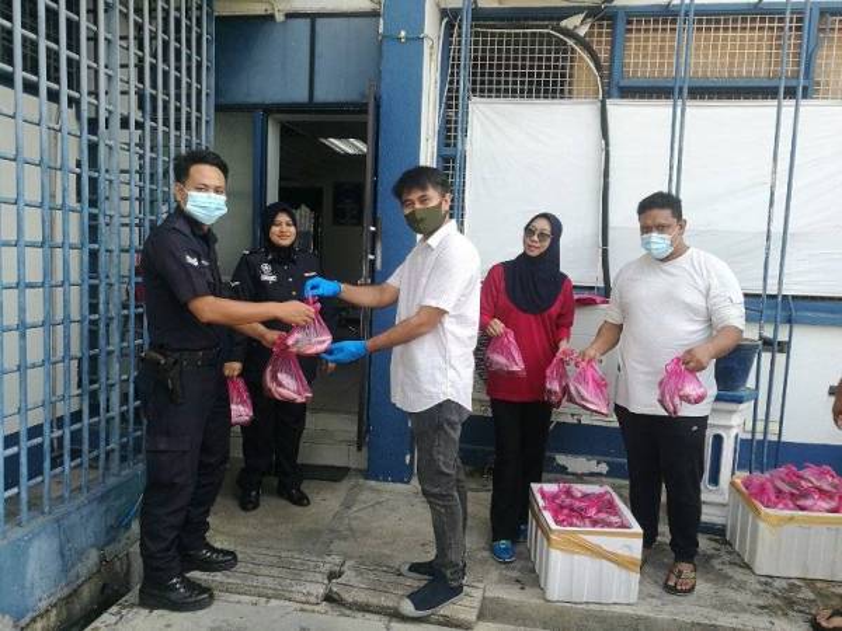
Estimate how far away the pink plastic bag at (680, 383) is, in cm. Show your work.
Opposite edges: (672, 358), (698, 404)
True span ≈ 21.0 cm
Span in the image = √((698 − 672)² + (404 − 358)²) = 53 px
Focal length ≈ 660 px
Depth = focal length × true span / span in the image = 660 × 21.0 / 53 = 261.5 cm
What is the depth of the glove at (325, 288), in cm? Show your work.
Opposite edges: (303, 287), (341, 287)
True span ≈ 14.7 cm
Span in the image = 341 − 303 = 38 px
Depth = focal length × true span / span in the image = 660 × 14.7 / 38 = 255.3 cm
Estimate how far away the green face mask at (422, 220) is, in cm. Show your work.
Opposite edges: (404, 215), (447, 215)
True span ≈ 16.2 cm
Span in the image = 447 − 404 = 43 px
Depth = focal length × true span / span in the image = 660 × 16.2 / 43 = 248.7 cm
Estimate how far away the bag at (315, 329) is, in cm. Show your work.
Opposite edges: (309, 298), (309, 356)
True span ≈ 22.4 cm
Span in the image = 356 − 298 = 58 px
Depth = focal length × true span / span in the image = 660 × 22.4 / 58 = 254.9 cm
